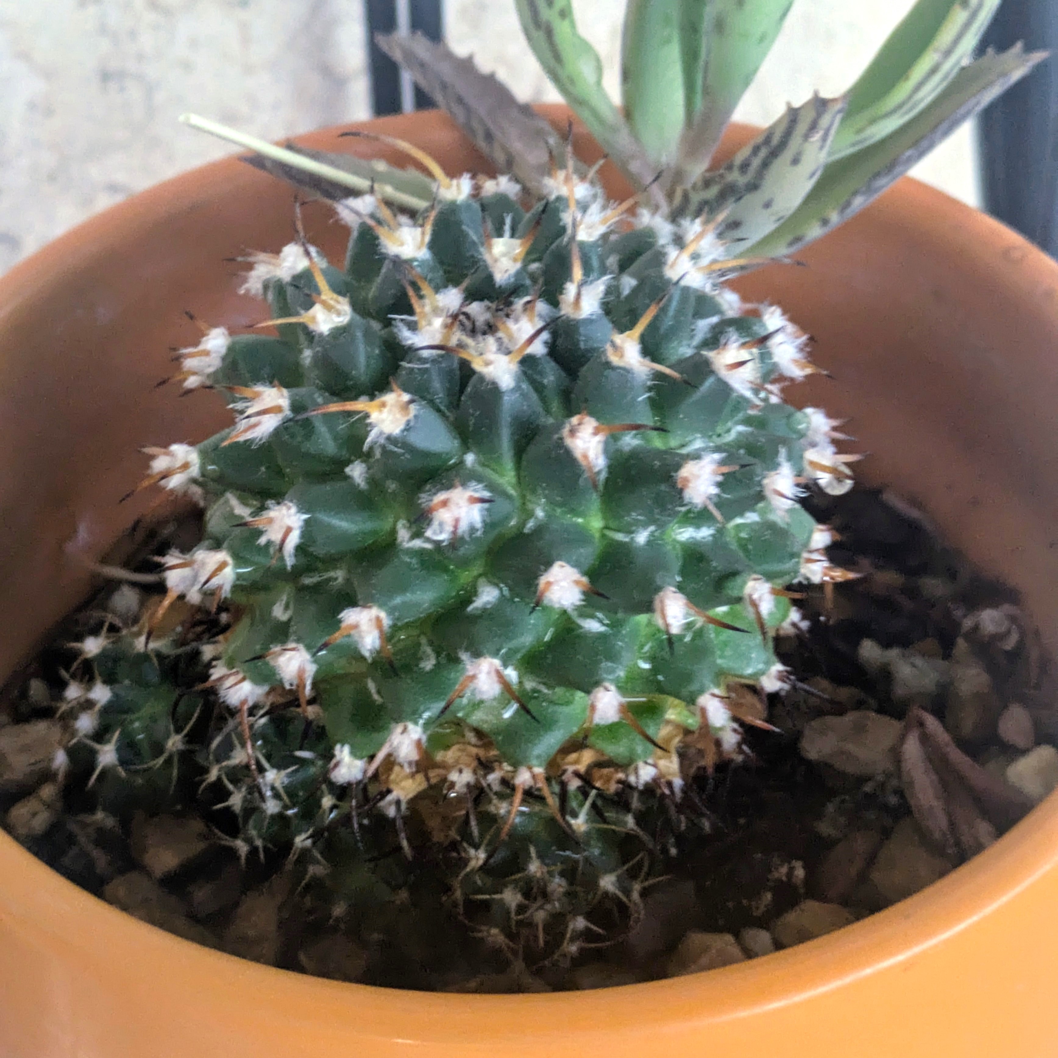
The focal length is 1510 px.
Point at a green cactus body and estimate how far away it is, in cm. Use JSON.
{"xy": [482, 549], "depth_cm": 16.6}
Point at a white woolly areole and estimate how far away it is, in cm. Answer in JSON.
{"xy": [786, 344], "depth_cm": 18.7}
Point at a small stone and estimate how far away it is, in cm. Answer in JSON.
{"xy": [154, 907], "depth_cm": 20.0}
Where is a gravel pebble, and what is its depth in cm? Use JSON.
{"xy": [853, 742], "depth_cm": 21.2}
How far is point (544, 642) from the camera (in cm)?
17.1
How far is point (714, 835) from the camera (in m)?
0.21
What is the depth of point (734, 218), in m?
0.21
